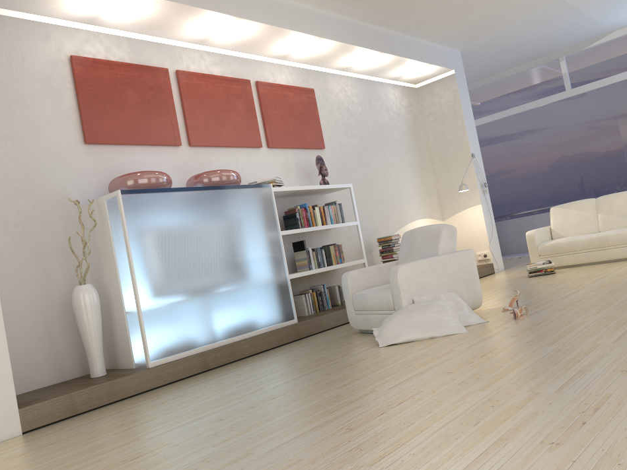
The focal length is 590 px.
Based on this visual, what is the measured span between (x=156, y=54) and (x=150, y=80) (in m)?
0.33

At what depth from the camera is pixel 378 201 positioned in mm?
8270

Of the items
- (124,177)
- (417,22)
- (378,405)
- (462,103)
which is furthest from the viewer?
(462,103)

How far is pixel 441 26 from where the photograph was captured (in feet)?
26.5

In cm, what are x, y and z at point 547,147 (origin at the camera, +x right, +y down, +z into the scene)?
(615, -230, 1532)

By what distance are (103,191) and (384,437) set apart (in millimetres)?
3758

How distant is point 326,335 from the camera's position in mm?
5643

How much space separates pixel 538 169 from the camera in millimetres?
15322

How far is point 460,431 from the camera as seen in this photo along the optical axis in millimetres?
2258

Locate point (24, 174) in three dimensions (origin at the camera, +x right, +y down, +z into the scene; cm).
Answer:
(-232, -48, 472)

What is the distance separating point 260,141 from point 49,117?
7.79ft

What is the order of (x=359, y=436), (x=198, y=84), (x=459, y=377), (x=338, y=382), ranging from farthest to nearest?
(x=198, y=84) → (x=338, y=382) → (x=459, y=377) → (x=359, y=436)

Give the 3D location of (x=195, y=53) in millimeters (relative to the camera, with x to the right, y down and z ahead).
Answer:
(-1253, -1940, 6247)

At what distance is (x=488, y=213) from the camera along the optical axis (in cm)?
916

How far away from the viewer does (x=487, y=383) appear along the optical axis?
2.87 m

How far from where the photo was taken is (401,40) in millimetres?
8056

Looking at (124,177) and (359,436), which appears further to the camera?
(124,177)

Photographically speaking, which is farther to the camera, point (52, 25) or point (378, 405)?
point (52, 25)

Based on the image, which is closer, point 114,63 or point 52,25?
point 52,25

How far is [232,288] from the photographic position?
5218 millimetres

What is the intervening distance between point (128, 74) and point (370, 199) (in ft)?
12.4

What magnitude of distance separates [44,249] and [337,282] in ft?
11.8

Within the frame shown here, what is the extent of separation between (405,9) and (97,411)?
228 inches
